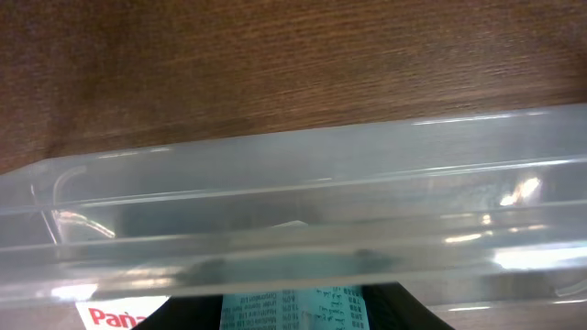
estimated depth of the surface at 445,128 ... 13 cm.
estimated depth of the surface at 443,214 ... 15 cm.
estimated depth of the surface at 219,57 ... 12 cm.
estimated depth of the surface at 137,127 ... 14 cm.
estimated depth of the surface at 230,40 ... 12 cm.
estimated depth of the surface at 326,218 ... 15 cm.
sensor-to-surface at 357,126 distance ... 13 cm.
